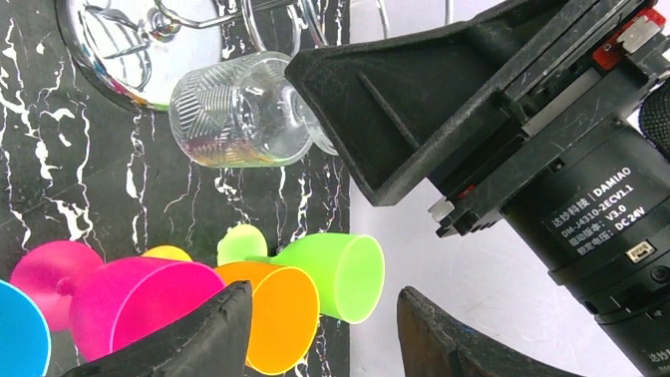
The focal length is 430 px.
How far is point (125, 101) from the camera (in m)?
0.373
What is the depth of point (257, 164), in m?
0.273
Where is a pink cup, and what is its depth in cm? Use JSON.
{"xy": [156, 298], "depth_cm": 30.0}
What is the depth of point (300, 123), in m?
0.254
